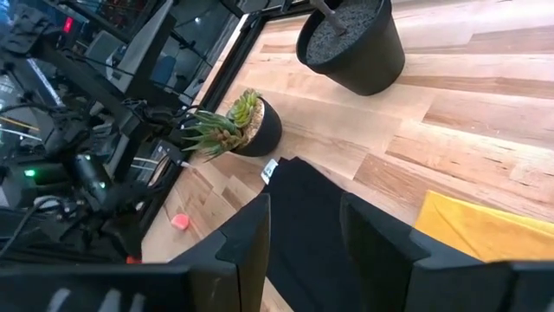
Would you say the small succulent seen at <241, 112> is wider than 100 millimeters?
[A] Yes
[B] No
B
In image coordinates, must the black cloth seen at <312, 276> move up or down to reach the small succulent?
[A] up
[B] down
A
